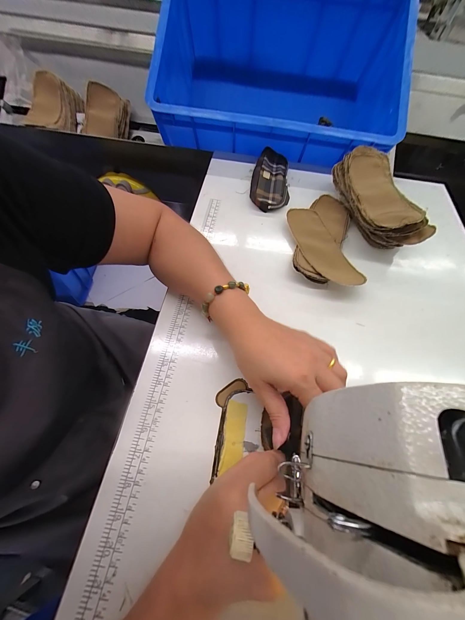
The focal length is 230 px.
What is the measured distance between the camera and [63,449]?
1.155 feet

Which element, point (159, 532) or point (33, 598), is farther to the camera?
point (33, 598)

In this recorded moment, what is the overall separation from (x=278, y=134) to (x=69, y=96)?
1.828 feet

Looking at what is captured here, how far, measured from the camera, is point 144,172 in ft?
2.14

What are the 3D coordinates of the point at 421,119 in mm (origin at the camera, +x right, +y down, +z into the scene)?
(601, -604, 727)

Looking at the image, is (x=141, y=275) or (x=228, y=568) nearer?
(x=228, y=568)

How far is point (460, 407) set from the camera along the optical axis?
0.08m

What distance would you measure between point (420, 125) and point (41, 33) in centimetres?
117.2

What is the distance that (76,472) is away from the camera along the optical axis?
0.34 m

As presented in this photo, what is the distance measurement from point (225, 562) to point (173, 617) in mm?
49

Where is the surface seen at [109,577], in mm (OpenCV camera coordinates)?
(-110, 239, 204)

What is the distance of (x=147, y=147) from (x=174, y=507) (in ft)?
2.21

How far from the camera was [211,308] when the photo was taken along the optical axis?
0.897ft

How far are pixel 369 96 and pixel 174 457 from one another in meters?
0.90

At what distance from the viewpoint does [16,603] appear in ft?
1.93

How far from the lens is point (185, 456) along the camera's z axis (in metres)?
0.25

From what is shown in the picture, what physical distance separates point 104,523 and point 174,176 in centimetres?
72.9

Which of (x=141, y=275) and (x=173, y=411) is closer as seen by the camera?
(x=173, y=411)

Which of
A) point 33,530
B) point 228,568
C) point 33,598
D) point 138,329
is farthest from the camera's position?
point 33,598

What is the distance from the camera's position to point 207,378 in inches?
11.64

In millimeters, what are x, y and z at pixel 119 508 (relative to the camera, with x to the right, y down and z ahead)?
(-112, 197, 227)

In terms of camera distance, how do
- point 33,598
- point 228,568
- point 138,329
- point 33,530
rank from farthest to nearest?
point 33,598
point 138,329
point 33,530
point 228,568

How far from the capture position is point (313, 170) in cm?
52.3
